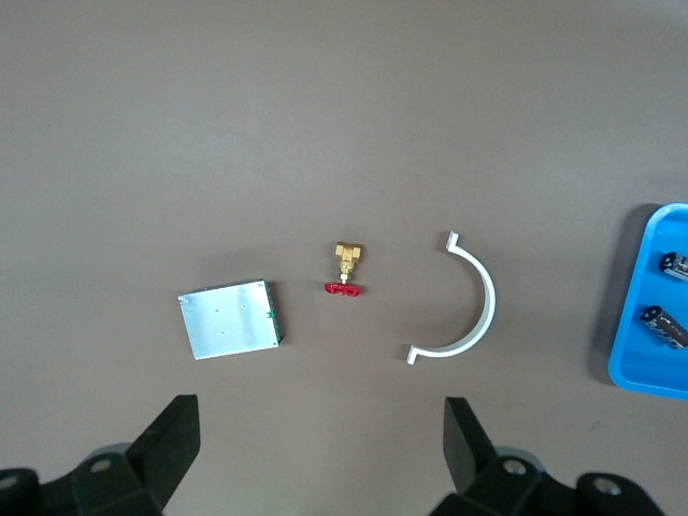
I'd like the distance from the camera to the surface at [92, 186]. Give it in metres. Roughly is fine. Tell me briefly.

The surface at [92, 186] is at a depth of 0.62 m.

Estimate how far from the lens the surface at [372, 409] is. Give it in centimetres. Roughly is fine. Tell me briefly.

The distance between the lens and the surface at [372, 409] is 64 cm.

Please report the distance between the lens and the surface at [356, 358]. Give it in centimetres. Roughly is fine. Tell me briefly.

In this image, the depth of the surface at [356, 358] is roughly 63 cm.

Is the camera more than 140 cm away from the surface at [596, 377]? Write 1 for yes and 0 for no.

0

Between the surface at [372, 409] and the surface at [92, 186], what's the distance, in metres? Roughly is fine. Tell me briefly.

Taking depth into account, the surface at [372, 409] and the surface at [92, 186] are 0.54 m apart.

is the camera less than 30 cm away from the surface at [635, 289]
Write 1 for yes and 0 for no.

0

